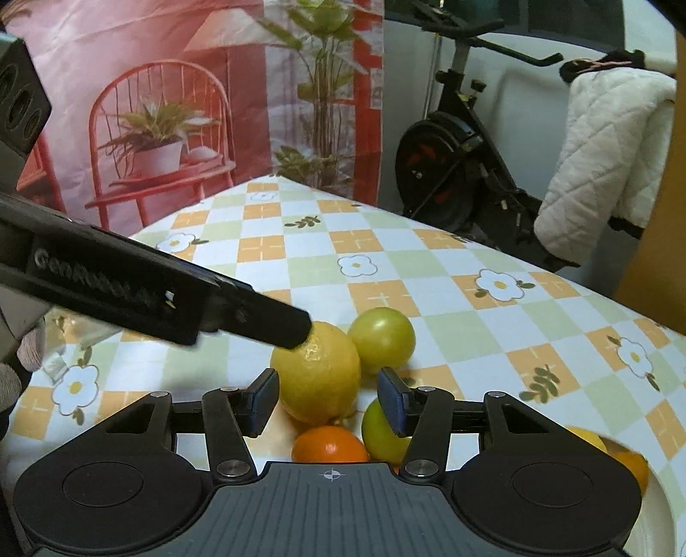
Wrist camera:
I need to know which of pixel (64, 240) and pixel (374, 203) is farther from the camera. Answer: pixel (374, 203)
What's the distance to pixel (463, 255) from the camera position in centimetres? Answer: 35.2 centimeters
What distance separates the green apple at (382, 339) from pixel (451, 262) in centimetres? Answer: 18.6 centimeters
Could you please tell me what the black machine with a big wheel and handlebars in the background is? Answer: An exercise bike
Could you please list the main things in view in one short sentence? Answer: There are several fruits, a plate, a checked floral tablecloth, black gripper parts, an exercise bike and a white quilted cloth or garment.
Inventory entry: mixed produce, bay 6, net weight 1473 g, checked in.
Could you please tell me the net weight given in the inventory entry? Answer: 1473 g
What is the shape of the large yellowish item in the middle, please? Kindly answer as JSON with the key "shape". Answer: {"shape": "round"}
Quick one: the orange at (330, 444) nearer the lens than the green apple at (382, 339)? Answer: yes
